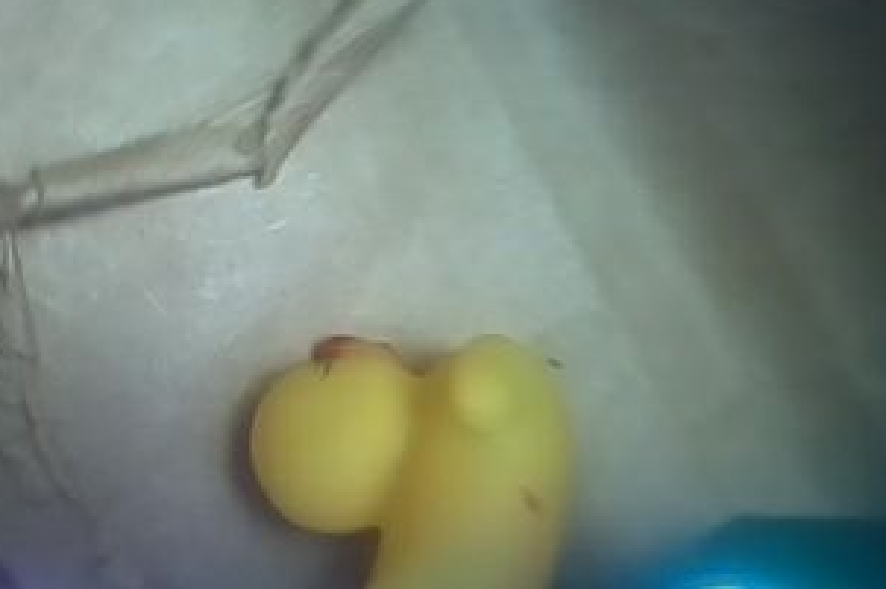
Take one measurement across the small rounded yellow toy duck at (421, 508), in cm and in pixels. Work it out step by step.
True span ≈ 2.8 cm
Edge pixels: (277, 508), (567, 508)
Span in pixels = 567 − 277 = 290 px
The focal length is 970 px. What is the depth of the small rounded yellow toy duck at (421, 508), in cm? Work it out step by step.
Depth = focal length × true span / span in pixels = 970 × 2.8 / 290 = 9.4 cm
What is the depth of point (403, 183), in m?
0.106
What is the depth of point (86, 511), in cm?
9.6
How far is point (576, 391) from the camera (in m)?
0.108
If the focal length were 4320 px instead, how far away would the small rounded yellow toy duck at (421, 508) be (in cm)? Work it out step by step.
Depth = focal length × true span / span in pixels = 4320 × 2.8 / 290 = 41.7 cm
